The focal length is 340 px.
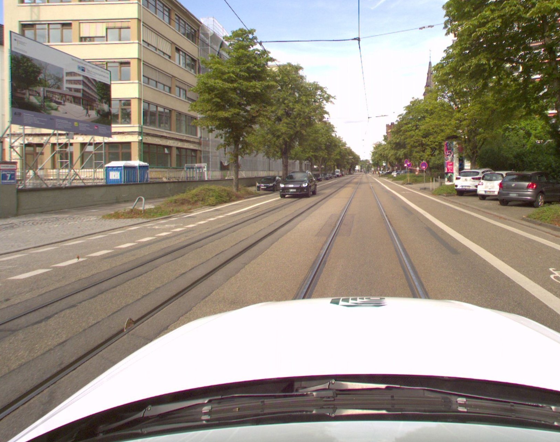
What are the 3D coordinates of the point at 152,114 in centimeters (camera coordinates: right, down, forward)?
(-1520, -1325, 4457)

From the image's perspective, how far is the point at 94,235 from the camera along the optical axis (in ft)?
35.6

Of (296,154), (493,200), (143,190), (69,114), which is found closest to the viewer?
(493,200)

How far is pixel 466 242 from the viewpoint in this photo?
21.1 feet

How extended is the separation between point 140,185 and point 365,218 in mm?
14915

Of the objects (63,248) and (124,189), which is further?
(124,189)

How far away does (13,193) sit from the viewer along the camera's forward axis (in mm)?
14416

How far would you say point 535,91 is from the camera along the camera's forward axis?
12.8m

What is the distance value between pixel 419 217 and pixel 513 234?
136 inches

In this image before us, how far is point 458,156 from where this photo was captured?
79.7 ft

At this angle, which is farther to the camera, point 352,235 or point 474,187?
point 474,187

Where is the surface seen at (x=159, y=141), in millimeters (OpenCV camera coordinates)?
(-12281, -8476, 38527)

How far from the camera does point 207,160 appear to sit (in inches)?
1822

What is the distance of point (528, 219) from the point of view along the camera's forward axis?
8574 mm

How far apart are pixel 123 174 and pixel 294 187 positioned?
384 inches

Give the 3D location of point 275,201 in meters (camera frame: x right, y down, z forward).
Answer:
(-0.06, -1.03, 18.41)

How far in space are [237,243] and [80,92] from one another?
47.3 feet

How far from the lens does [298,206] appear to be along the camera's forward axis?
15.2m

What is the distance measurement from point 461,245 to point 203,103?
66.5 ft

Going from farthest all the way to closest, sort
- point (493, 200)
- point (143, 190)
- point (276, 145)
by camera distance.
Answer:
point (276, 145)
point (143, 190)
point (493, 200)

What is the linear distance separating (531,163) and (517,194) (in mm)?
12330

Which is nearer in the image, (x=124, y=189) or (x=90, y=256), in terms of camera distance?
(x=90, y=256)

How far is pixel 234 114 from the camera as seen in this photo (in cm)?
2130
